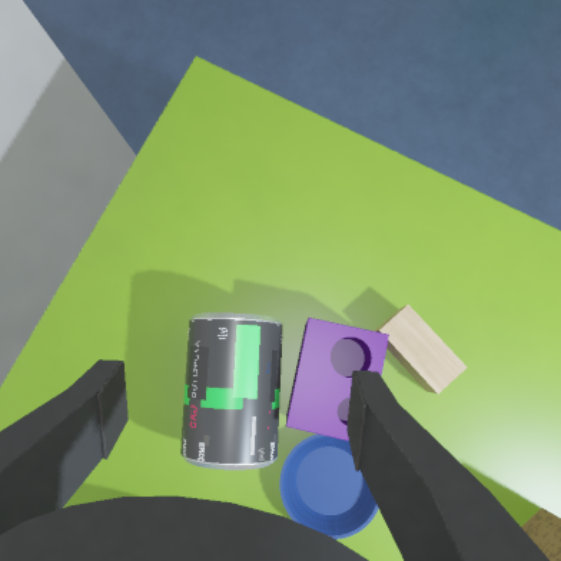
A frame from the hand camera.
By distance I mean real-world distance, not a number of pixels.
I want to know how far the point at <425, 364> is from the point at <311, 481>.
~13 cm
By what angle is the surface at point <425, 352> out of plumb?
~90 degrees
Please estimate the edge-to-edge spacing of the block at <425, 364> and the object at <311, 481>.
~7 cm
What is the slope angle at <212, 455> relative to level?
~13 degrees
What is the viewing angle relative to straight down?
~10 degrees
